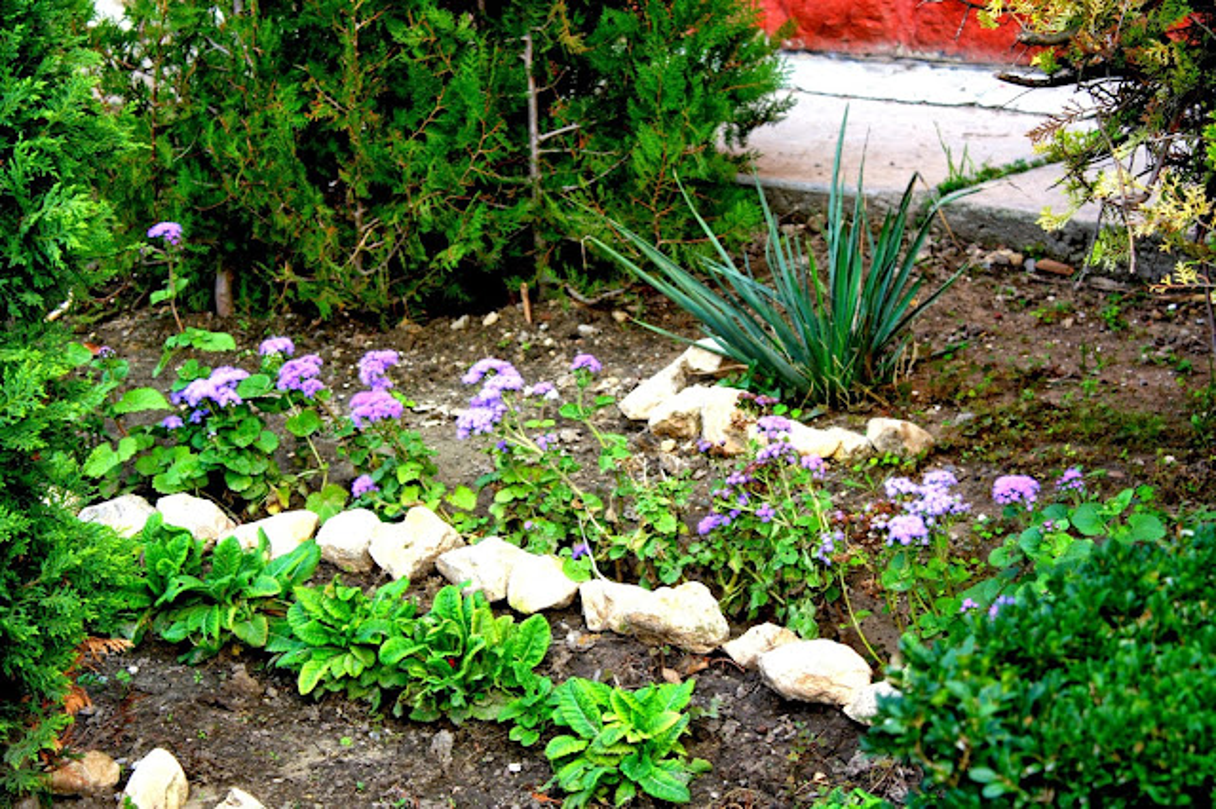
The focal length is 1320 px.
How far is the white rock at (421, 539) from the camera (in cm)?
373.8
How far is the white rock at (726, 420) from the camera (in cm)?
423.2
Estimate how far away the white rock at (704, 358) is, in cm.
463.3
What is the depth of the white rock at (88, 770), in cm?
288.7
